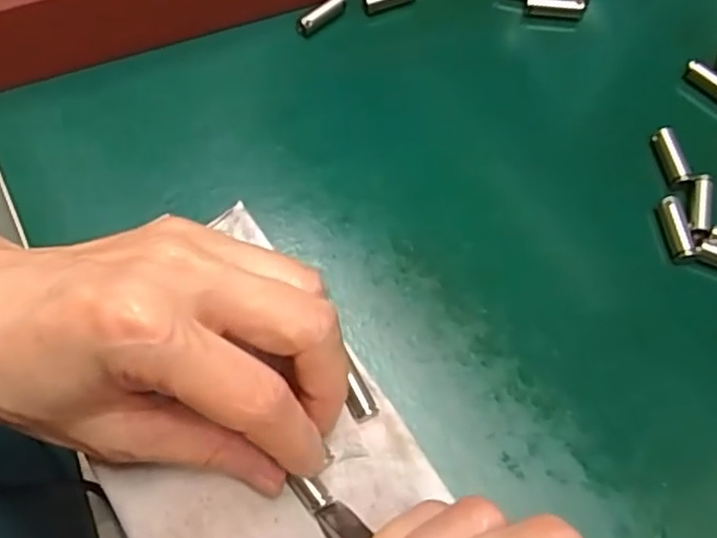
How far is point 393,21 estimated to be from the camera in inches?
12.09

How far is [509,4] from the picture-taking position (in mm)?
303

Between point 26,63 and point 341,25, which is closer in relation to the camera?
point 26,63

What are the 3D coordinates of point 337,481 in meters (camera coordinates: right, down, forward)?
(-0.007, 0.066, 0.202)

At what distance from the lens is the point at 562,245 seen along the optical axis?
2.191 ft

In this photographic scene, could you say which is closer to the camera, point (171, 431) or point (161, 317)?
point (161, 317)

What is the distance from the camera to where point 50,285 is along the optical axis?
16.8cm

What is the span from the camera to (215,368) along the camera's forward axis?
0.517 ft

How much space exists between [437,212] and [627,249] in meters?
0.19

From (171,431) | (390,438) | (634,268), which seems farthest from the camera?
(634,268)

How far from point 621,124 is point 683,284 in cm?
16.3

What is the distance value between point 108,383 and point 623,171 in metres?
0.56

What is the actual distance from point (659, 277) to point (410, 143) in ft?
0.90

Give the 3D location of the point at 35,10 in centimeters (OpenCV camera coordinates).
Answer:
(-12.4, -9.9, 24.9)

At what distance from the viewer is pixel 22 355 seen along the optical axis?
163 millimetres

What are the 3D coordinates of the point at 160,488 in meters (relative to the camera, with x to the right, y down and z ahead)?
(-0.060, 0.067, 0.196)

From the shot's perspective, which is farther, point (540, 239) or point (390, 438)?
point (540, 239)

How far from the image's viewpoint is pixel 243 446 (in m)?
0.19

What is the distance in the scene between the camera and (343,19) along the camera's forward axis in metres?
0.30

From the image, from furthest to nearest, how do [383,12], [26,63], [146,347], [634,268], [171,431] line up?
[634,268], [383,12], [26,63], [171,431], [146,347]

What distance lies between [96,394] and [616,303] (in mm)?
575

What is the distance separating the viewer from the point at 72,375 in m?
0.16
